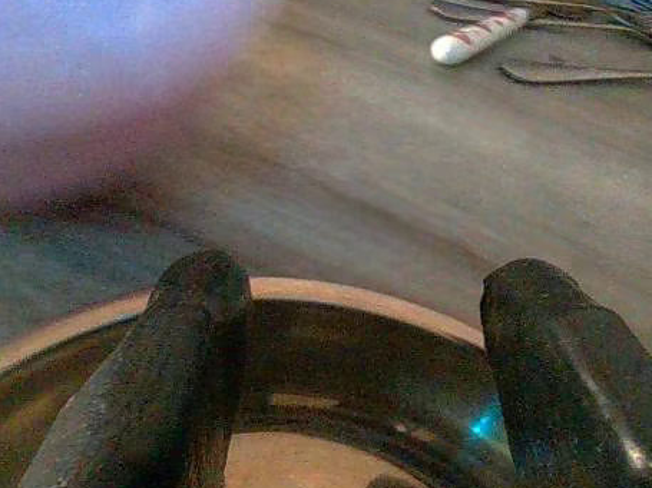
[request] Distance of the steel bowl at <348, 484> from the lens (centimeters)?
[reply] Roughly 11 cm from the viewpoint.
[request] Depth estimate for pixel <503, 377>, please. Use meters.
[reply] That's 0.10 m.
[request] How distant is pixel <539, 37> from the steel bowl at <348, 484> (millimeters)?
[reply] roughly 264 mm
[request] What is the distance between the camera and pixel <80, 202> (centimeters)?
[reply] I'd estimate 15 cm.
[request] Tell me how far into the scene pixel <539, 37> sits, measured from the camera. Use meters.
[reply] It's 0.30 m away.
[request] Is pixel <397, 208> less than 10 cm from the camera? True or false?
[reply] False
